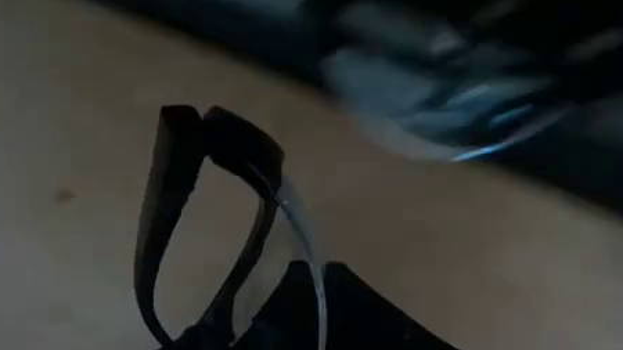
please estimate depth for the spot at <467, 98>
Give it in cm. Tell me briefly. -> The camera is 17.4 cm from the spot at <467, 98>.
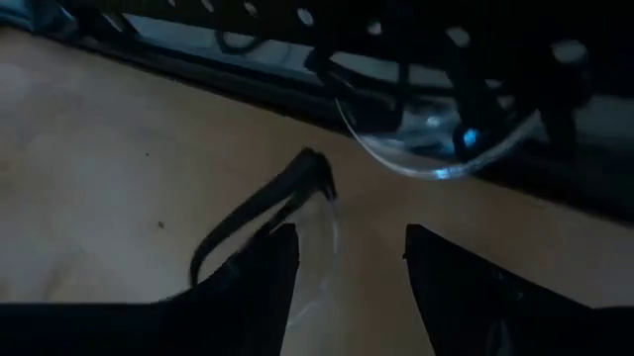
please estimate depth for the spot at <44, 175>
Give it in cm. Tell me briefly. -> The camera is 25.0 cm from the spot at <44, 175>.
